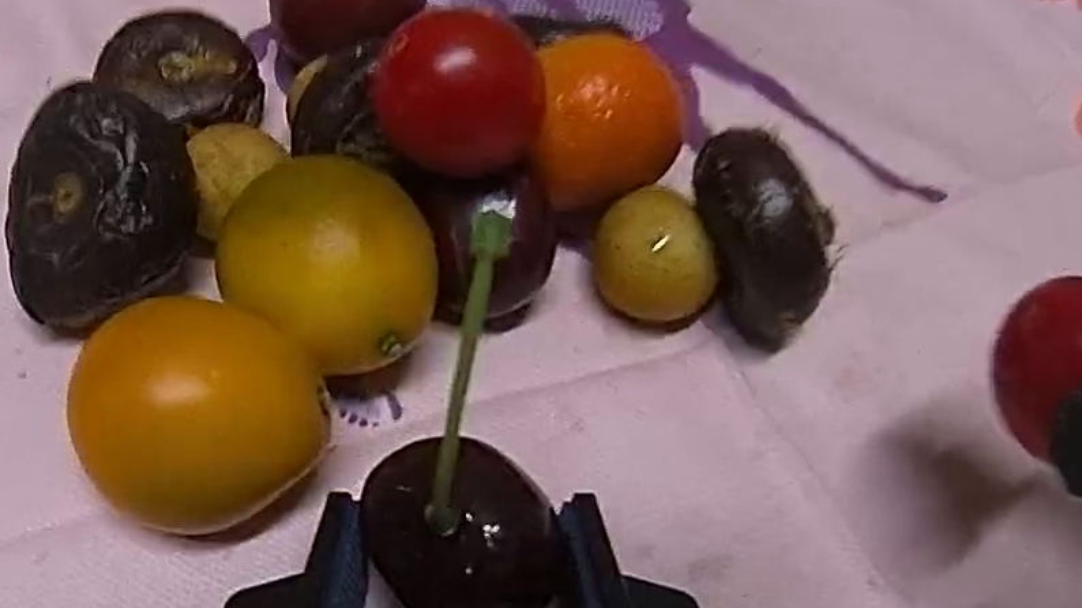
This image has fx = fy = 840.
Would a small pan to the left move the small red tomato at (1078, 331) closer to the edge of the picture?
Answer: yes
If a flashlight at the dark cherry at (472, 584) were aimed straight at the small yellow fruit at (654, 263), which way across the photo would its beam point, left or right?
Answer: right
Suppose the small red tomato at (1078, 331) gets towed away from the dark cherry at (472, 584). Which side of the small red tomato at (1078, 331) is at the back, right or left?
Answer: left
